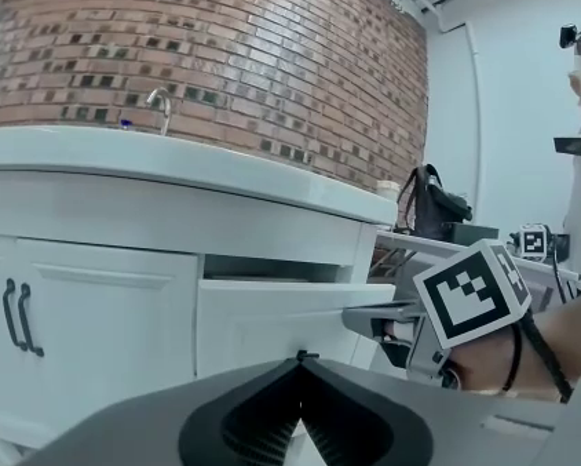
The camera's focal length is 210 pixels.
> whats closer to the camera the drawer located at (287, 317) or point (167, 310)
the drawer located at (287, 317)
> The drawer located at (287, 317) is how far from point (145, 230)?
~21.9 centimeters
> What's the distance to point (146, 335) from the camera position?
~26.1 centimeters
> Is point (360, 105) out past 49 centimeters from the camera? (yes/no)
yes
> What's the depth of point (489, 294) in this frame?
~10.9 centimeters
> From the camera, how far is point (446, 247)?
~46.8 centimeters
